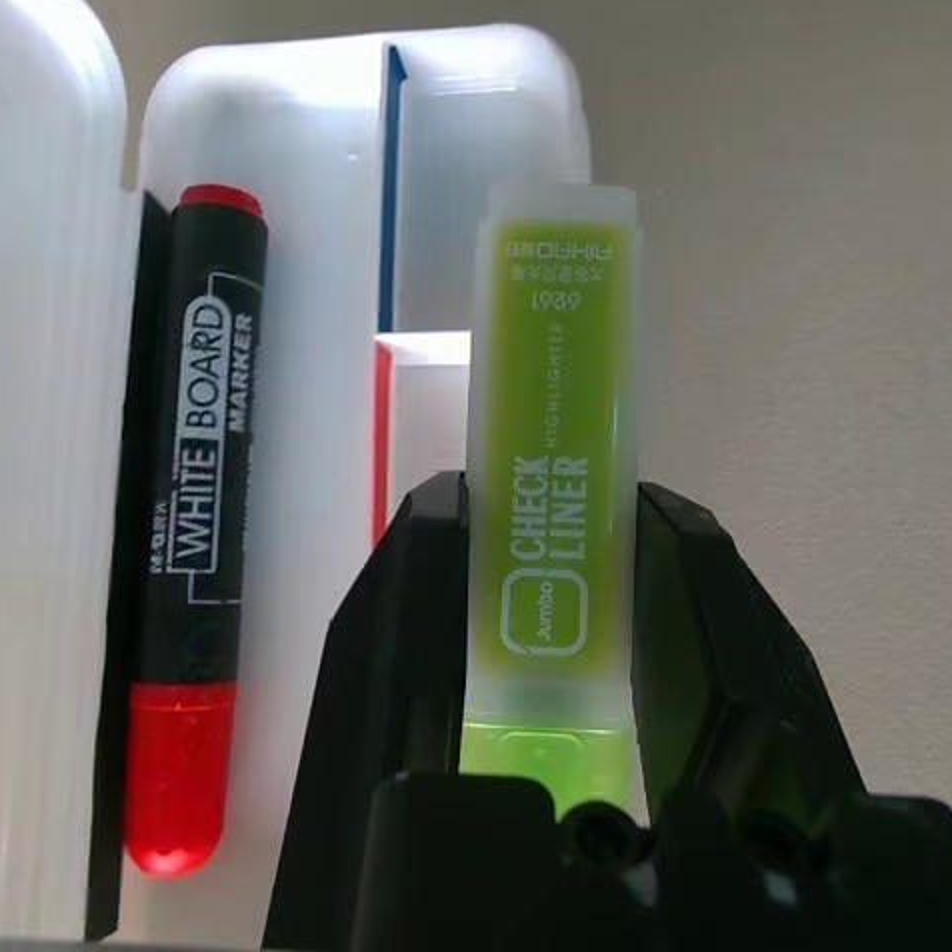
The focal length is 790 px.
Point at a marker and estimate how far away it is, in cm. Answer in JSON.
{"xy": [197, 555], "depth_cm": 14.0}
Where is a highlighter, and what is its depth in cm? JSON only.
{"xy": [557, 471], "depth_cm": 10.6}
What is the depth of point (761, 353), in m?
0.152
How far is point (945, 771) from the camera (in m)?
0.134
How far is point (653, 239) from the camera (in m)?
0.159
